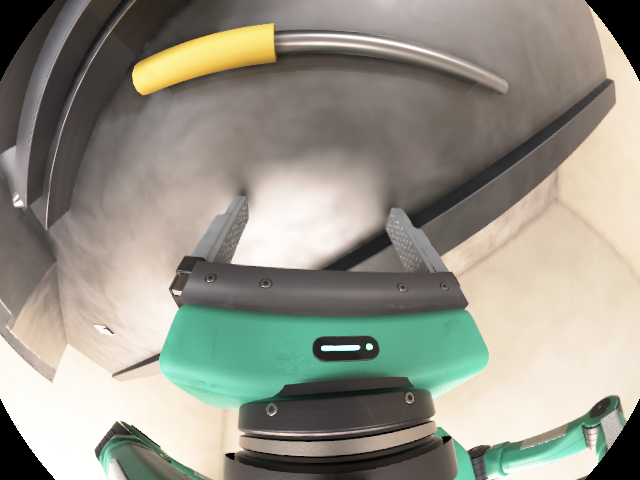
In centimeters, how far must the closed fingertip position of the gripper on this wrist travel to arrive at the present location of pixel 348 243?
4.5

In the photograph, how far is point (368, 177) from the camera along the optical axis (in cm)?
15.7

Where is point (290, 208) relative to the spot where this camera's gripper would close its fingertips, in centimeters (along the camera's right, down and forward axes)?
(-2.3, -0.3, 0.3)

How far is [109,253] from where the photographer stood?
0.169 meters

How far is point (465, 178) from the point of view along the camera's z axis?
16.1 cm

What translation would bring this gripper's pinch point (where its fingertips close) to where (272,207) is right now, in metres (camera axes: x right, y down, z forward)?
(-0.037, -0.004, 0.001)

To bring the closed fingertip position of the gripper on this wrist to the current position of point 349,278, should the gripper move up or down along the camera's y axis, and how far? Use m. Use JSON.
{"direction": "down", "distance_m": 0.036}

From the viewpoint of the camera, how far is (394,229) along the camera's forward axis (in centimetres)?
15.5

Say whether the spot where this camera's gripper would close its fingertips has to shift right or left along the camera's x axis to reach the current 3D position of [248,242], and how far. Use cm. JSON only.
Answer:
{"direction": "left", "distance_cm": 6.3}

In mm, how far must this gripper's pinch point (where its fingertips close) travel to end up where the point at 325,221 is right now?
15

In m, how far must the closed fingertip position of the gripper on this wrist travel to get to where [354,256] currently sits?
0.055

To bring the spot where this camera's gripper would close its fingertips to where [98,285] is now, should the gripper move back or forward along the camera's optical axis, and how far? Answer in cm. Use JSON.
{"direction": "forward", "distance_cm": 3.4}

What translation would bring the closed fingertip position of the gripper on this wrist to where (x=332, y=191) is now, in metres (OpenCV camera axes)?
(0.009, -0.016, -0.002)

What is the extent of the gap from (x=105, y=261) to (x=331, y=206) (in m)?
0.286

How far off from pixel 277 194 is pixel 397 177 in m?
0.095

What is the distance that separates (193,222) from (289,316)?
5.78 inches

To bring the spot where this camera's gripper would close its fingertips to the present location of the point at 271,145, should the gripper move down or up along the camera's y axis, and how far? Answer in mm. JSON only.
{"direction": "up", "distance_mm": 43}

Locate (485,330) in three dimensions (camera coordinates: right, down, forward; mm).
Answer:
(1138, 622, 1081)

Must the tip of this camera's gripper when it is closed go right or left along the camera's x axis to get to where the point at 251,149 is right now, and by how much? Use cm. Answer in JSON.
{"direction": "left", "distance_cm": 4.8}

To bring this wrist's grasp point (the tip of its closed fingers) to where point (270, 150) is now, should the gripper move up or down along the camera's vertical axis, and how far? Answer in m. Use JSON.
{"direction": "up", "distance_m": 0.041}
